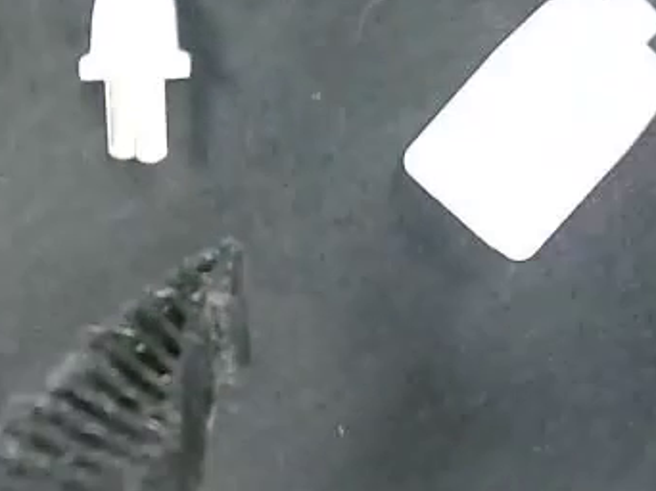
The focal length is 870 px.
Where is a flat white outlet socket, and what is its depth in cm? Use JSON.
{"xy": [541, 119], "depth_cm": 17.5}
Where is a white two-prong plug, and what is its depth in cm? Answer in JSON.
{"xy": [137, 35], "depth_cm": 17.0}
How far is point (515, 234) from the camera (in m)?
0.179
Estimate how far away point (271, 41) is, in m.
0.182
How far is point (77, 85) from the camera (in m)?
0.179
